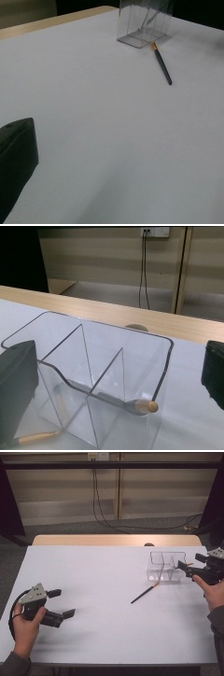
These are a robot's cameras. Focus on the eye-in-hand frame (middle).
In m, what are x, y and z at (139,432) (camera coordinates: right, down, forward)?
(0.018, 0.062, 0.135)

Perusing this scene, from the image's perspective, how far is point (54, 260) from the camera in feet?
5.496

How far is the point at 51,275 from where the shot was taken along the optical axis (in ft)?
5.861

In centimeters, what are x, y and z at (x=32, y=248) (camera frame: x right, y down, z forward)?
(-50.0, -55.9, 123.8)

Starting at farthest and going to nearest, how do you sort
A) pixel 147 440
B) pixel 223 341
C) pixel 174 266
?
pixel 174 266 → pixel 223 341 → pixel 147 440

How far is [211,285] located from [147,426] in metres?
1.398

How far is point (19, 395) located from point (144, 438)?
0.314 feet

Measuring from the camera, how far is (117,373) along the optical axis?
0.182m

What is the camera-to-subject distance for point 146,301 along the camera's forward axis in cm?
171.5

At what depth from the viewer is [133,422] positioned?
12.9 centimetres

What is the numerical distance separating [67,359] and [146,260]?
1337mm

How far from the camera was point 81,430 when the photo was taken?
18.0cm

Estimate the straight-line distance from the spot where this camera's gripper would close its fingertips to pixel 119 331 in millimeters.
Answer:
61

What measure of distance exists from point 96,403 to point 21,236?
4.398 ft

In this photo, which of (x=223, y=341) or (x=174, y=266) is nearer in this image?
(x=223, y=341)

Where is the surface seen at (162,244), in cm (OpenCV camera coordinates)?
(31.1, -58.7, 127.9)

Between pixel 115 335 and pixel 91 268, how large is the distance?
1.508 metres

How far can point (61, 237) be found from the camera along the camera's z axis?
1.525 meters

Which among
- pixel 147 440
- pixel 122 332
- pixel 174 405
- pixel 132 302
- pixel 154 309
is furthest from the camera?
pixel 132 302

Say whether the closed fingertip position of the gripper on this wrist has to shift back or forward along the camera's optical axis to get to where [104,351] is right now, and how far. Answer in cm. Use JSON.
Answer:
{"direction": "forward", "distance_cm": 8.4}

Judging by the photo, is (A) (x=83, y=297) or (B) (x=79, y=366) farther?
(A) (x=83, y=297)

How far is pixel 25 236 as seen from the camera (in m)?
1.191

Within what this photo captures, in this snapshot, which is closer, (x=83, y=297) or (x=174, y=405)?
(x=174, y=405)

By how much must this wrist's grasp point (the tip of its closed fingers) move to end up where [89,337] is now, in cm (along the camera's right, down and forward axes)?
(-2.5, -0.7, 8.1)

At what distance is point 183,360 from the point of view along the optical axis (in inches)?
10.78

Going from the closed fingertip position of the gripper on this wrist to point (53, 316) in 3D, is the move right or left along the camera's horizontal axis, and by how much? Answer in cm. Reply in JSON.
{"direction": "left", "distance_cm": 6.1}

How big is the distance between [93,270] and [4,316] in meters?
1.271
